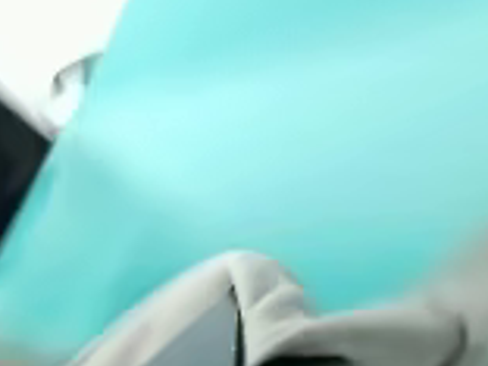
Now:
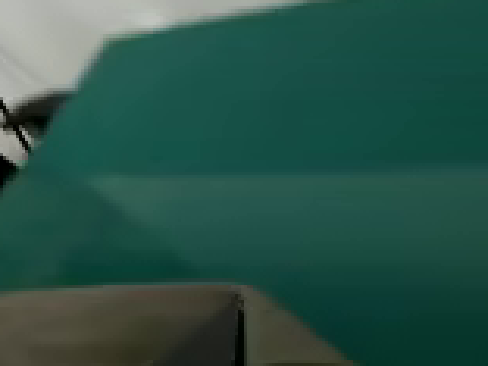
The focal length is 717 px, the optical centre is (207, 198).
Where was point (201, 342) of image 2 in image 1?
on the gripper
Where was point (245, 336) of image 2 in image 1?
on the gripper
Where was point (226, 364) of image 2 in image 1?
on the gripper
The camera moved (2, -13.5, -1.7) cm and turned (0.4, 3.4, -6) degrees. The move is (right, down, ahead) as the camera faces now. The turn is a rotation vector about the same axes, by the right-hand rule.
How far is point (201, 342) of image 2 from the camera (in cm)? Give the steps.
Match in image 1: it moves with the camera, so can't triangulate
Depth ≈ 13.3 cm
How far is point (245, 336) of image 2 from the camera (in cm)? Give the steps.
Match in image 1: it moves with the camera, so can't triangulate
Depth ≈ 13.9 cm
